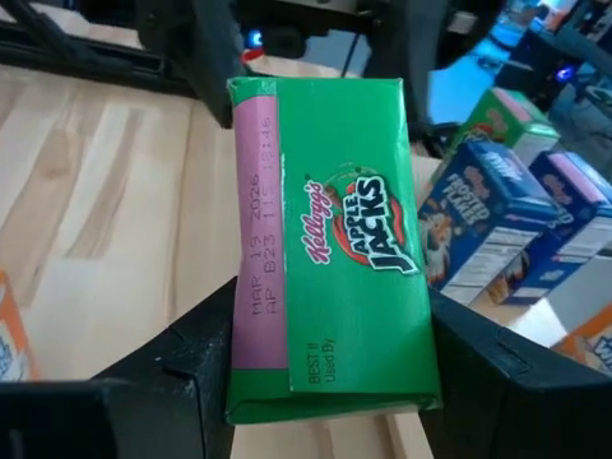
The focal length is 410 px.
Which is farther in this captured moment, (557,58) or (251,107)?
(557,58)

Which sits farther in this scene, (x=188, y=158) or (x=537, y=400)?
(x=188, y=158)

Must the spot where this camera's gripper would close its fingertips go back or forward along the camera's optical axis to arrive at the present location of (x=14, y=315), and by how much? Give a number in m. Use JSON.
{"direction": "forward", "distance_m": 0.097}

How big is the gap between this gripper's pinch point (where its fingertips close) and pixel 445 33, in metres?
0.15

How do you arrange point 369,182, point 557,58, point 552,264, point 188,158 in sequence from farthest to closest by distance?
point 557,58, point 188,158, point 552,264, point 369,182

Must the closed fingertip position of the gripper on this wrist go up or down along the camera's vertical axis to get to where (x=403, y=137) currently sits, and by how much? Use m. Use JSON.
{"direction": "up", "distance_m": 0.038}

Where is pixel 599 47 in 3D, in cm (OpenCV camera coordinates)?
(226.1, -139.9, 321.8)

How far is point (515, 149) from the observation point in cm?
37.9

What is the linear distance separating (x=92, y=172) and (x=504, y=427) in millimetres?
427

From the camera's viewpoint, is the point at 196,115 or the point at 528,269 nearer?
the point at 528,269

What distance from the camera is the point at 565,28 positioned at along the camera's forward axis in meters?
3.35

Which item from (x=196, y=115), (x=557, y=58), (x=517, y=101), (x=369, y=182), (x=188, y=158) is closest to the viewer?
(x=369, y=182)

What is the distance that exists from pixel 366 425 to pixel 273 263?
272 mm

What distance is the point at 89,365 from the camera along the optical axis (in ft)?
0.92

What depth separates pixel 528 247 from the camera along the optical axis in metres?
0.34

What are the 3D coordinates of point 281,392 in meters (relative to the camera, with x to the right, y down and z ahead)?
(-0.005, 0.030, 0.076)

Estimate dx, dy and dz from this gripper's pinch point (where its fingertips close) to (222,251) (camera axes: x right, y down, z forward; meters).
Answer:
(-0.085, 0.003, 0.276)

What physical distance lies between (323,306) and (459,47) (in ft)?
0.60

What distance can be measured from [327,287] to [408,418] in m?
0.23

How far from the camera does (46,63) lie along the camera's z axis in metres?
0.48

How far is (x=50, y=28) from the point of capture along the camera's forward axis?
1.520 feet

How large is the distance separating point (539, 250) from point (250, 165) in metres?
0.32

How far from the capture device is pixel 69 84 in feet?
1.61

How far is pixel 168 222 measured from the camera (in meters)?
0.39

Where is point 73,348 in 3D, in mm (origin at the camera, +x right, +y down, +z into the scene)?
(-164, 84, 285)

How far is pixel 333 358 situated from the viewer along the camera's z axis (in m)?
0.08

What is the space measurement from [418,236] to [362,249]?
0.042 feet
